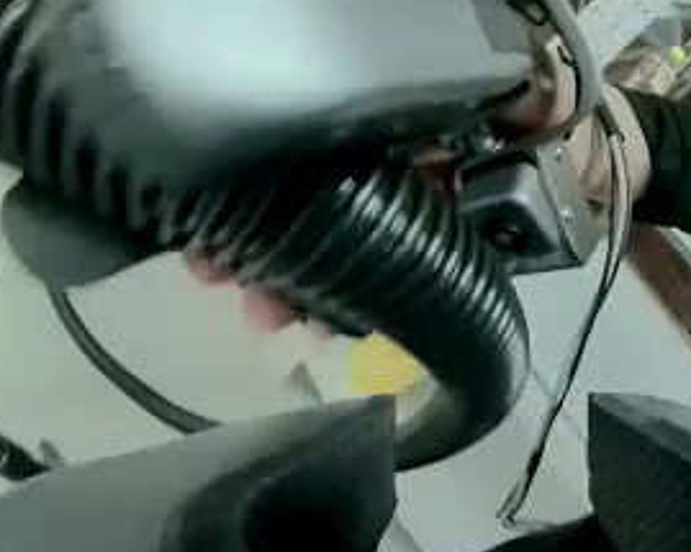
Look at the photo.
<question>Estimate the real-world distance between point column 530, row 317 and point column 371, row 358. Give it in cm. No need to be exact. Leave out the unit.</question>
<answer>44</answer>
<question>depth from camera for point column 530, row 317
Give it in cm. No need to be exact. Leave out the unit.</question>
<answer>68</answer>
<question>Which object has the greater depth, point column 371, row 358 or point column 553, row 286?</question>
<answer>point column 371, row 358</answer>
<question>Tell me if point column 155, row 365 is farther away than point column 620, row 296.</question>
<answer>Yep.</answer>
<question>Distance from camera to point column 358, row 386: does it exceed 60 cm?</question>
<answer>Yep.</answer>
